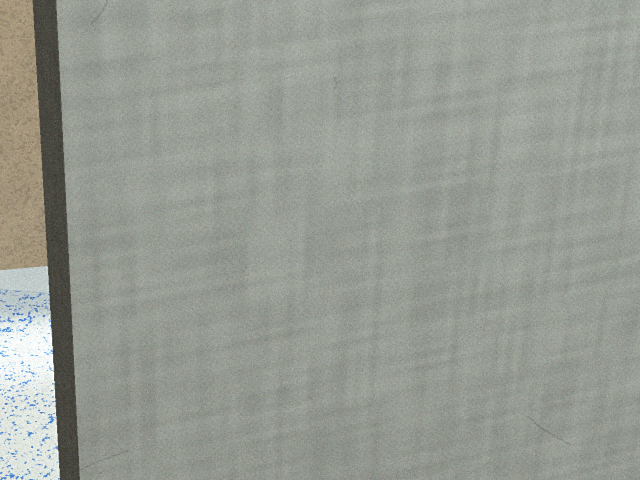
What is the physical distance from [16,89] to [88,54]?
17.31 inches

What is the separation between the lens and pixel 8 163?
777 mm

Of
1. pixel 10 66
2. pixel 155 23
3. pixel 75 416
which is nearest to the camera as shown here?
pixel 155 23

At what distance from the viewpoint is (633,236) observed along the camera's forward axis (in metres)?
0.408

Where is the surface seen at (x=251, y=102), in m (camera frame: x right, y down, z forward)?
(-0.014, -0.028, 0.349)

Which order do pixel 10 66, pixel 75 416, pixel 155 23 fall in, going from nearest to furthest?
pixel 155 23, pixel 75 416, pixel 10 66

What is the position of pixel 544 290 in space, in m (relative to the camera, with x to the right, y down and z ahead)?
(0.053, 0.012, 0.406)

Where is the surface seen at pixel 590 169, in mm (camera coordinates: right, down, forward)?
(62, -16, 392)

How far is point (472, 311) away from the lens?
0.400m

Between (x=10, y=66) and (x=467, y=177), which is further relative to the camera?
(x=10, y=66)

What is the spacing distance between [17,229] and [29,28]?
10.1 cm

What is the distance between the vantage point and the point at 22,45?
75.0cm

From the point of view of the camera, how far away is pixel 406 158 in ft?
1.217

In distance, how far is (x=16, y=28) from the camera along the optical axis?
2.444ft

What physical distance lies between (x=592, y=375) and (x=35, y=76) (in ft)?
1.307

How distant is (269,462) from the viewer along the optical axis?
399 mm

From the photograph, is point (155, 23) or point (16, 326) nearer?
point (155, 23)

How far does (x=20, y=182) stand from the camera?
78.3 cm

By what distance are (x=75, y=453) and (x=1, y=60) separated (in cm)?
40.0

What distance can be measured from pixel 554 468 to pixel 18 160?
40.4 cm

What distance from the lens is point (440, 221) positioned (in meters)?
0.383

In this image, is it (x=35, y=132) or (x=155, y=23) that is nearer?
(x=155, y=23)

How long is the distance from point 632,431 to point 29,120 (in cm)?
40.2
